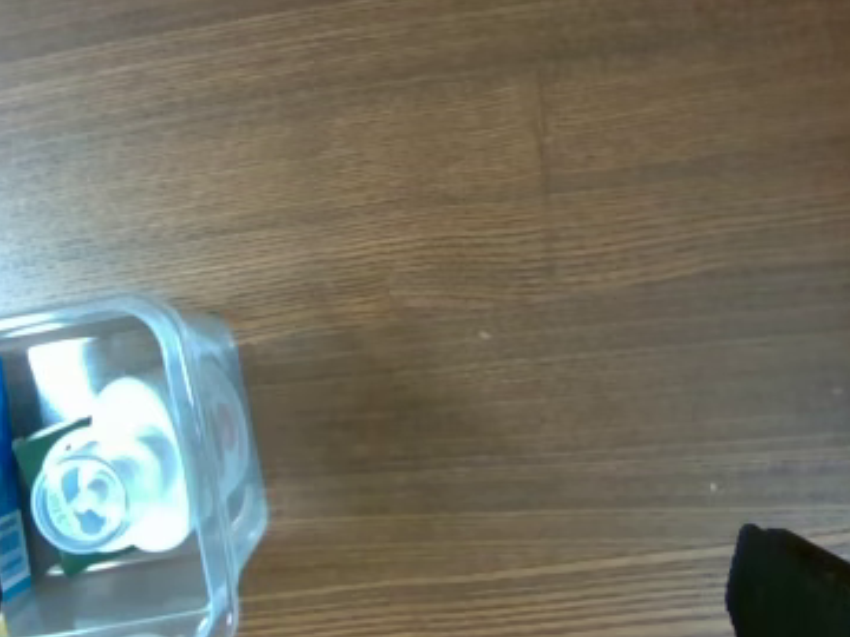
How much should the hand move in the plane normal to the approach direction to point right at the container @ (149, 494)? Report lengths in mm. The sideways and vertical offset from the gripper's axis to the container @ (149, 494) is 101 mm to the left and 150 mm down.
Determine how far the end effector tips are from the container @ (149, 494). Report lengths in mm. The straight-line distance between the gripper tips and the container is 260 mm.
